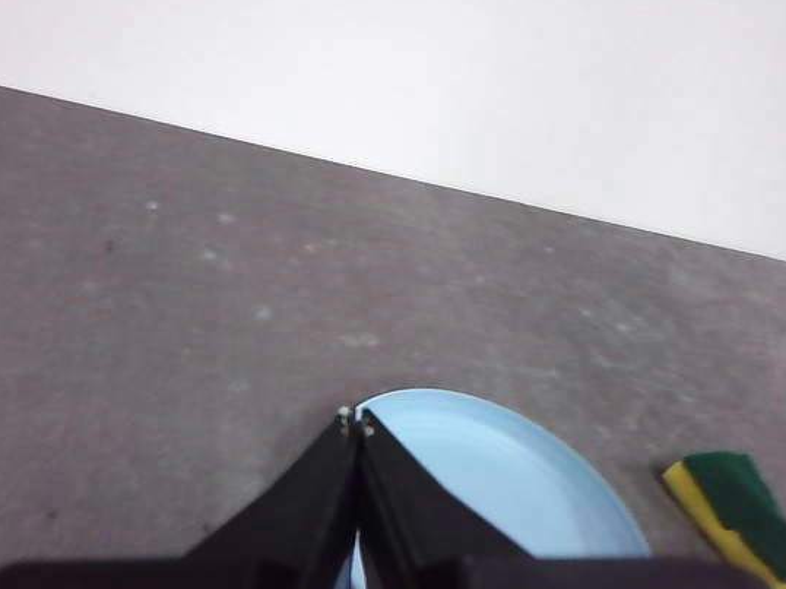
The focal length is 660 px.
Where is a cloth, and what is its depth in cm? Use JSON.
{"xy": [742, 518], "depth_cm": 44.8}
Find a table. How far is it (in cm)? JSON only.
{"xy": [139, 282], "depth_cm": 48.5}
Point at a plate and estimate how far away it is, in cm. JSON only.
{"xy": [506, 481], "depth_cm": 43.4}
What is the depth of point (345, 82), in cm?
75.4
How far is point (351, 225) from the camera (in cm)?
68.1
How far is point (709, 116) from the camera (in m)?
0.877
